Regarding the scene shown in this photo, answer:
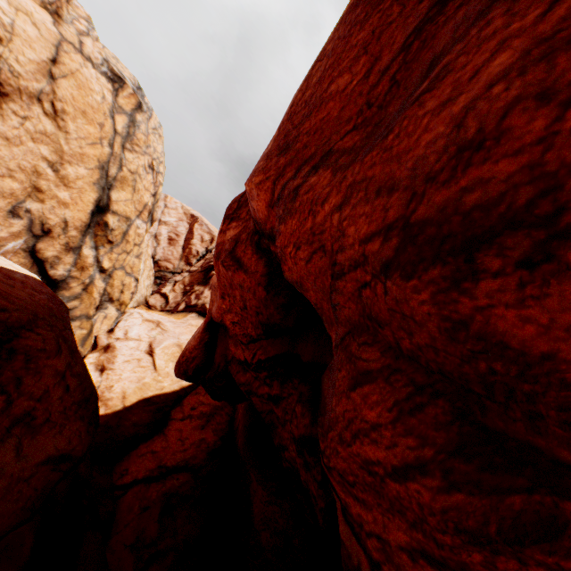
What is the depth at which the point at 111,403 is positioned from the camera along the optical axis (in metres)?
16.3

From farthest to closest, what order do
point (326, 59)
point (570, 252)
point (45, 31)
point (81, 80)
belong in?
point (81, 80) > point (45, 31) > point (326, 59) > point (570, 252)

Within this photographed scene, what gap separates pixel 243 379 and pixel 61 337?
18.5ft

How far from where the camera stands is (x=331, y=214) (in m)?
2.66

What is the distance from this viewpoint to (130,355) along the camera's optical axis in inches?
712

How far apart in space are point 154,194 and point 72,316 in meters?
11.2

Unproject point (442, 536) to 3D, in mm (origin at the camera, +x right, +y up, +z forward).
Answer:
(995, -1595, 1813)

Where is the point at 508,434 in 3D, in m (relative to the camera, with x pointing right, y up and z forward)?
(1.31, -0.88, 1.68)

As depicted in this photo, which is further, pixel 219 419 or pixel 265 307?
pixel 219 419

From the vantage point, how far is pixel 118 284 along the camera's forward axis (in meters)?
19.6

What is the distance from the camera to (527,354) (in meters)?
1.32

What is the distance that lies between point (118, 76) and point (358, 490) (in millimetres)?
22985

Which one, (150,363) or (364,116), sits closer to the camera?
(364,116)

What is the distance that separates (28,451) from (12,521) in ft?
3.03

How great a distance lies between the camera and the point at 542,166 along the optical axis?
1250 mm

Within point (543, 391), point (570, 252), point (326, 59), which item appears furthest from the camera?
point (326, 59)

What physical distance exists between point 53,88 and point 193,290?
15.8 m

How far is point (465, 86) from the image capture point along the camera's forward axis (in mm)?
1685

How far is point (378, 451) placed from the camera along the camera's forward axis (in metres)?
2.26

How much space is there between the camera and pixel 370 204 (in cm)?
222

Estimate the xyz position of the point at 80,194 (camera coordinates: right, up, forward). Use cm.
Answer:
(-1133, 501, 1580)

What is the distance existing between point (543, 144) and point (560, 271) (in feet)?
1.87

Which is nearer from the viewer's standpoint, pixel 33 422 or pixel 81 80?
pixel 33 422
